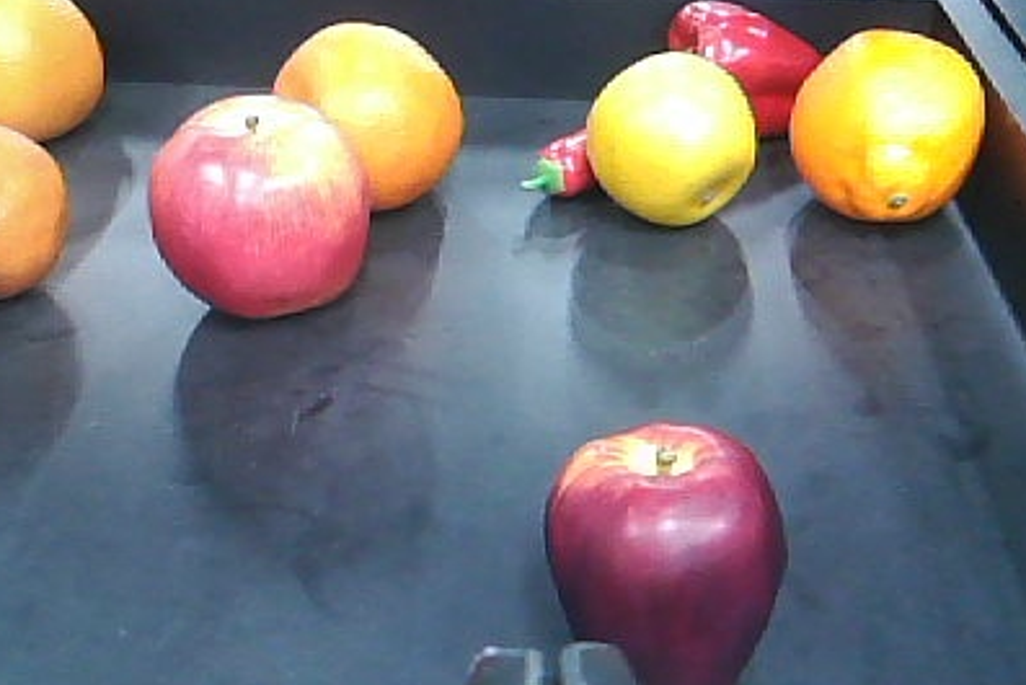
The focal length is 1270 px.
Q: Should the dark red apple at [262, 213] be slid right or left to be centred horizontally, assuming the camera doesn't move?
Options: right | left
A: right
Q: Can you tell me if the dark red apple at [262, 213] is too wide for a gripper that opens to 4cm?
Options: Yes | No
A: Yes
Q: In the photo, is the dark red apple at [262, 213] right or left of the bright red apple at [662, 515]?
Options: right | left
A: left
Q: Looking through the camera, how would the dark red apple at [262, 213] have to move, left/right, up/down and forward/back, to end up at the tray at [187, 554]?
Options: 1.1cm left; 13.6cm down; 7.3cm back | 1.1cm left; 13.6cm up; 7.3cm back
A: 1.1cm left; 13.6cm down; 7.3cm back
